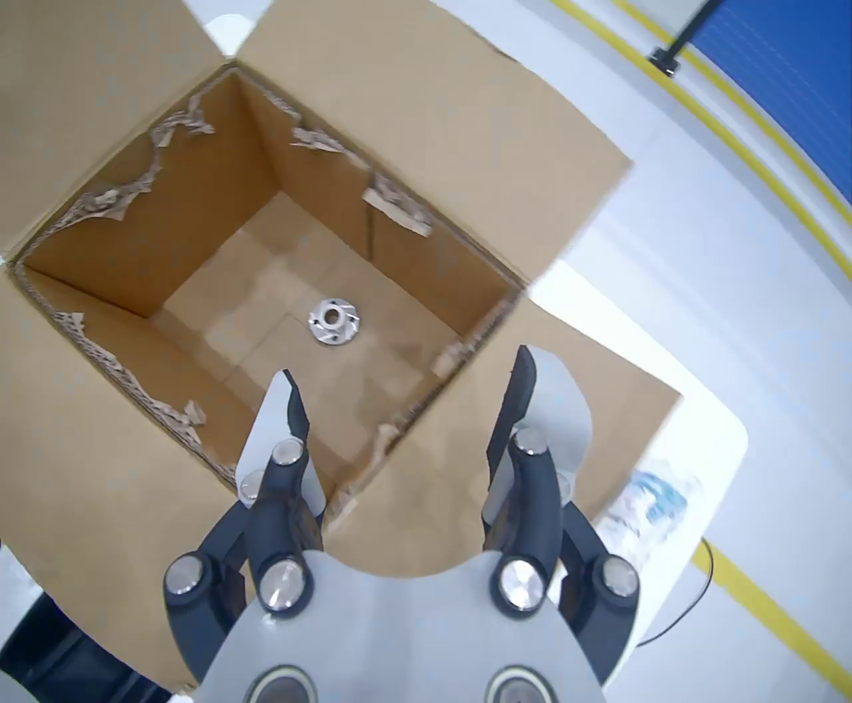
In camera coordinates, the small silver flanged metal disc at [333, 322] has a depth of 373 mm.
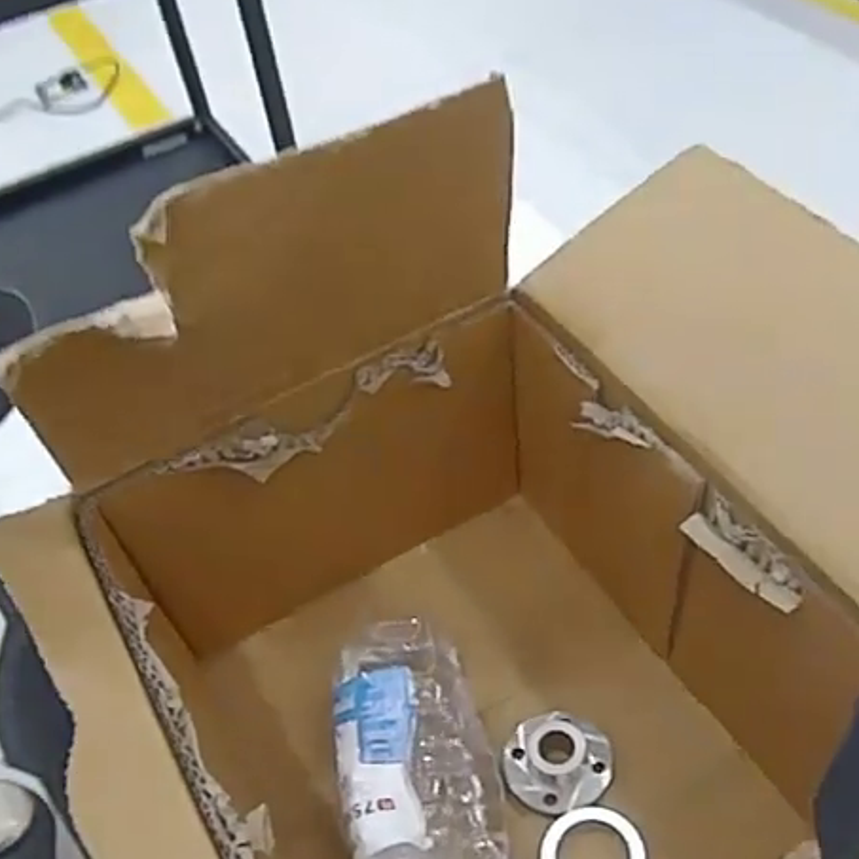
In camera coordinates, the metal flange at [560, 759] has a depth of 460 mm.
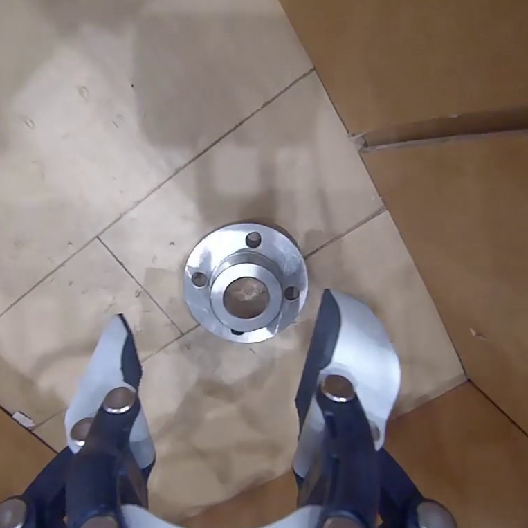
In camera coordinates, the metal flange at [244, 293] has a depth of 147 mm.
